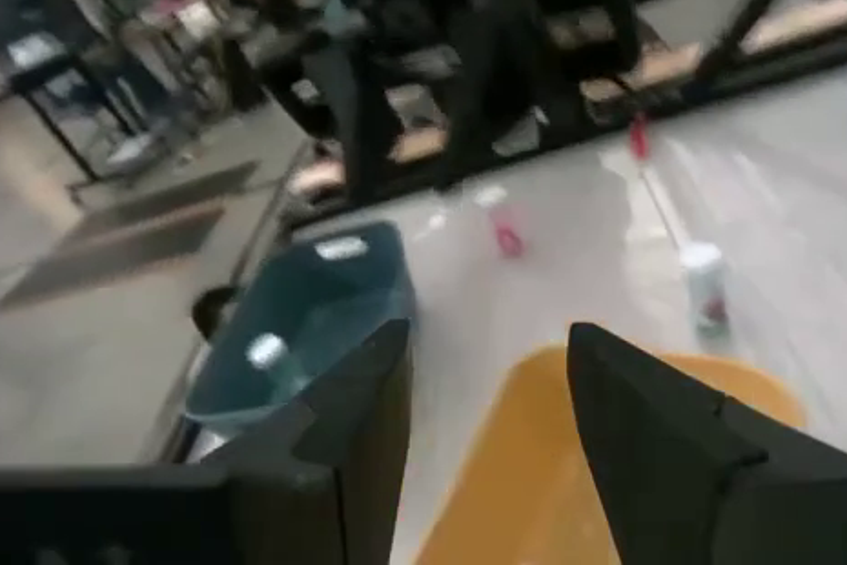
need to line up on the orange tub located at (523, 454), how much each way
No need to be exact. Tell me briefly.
About 37 millimeters to the right and 169 millimeters down.
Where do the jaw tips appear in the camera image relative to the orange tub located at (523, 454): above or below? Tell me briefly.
In the camera image, the jaw tips are above the orange tub located at (523, 454).
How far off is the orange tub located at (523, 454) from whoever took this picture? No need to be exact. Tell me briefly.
The depth is 330 millimeters.
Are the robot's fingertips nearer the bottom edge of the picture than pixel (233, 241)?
Yes.
